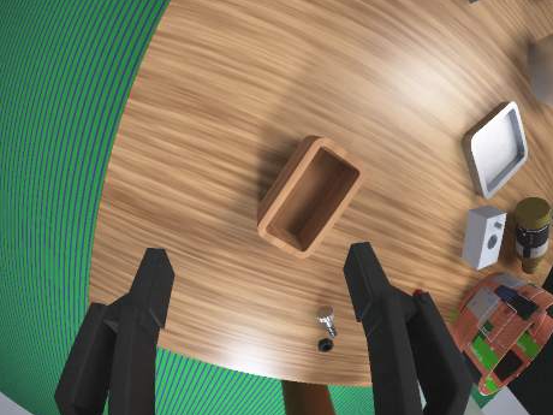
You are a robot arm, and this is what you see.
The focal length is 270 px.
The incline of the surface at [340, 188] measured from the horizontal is 89°.
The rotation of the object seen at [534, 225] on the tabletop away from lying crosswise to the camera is 63°.
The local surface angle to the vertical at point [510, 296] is 5°.
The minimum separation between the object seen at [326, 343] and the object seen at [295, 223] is 140 millimeters.
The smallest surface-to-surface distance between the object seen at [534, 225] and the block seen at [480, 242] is 50 millimeters.
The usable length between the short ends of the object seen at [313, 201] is 76 millimeters.
